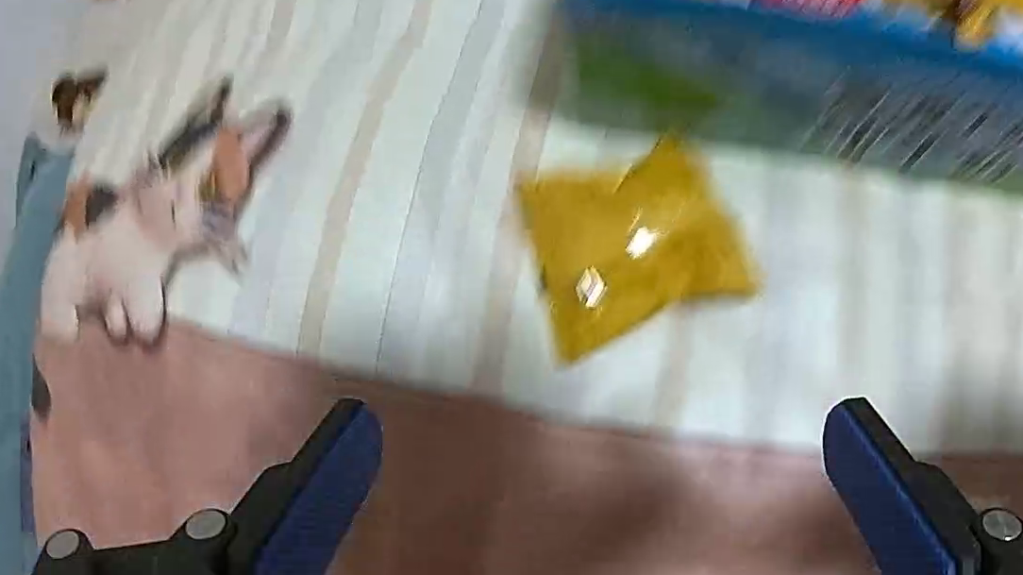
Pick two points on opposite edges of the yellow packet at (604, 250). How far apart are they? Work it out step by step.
Actual span ≈ 8.1 cm
Endpoints: (540, 272), (724, 211)
Apparent span = √((724 - 540)² + (272 - 211)²) = 194 px
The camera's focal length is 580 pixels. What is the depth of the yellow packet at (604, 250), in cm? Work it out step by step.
Distance from the camera = focal length · actual span / apparent span = 580 · 8.1 / 194 = 24.2 cm
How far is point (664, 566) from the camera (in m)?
0.218
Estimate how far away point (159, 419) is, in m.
0.235
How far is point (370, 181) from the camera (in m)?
0.263
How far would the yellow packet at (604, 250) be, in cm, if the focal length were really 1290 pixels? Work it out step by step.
Distance from the camera = focal length · actual span / apparent span = 1290 · 8.1 / 194 = 53.9 cm
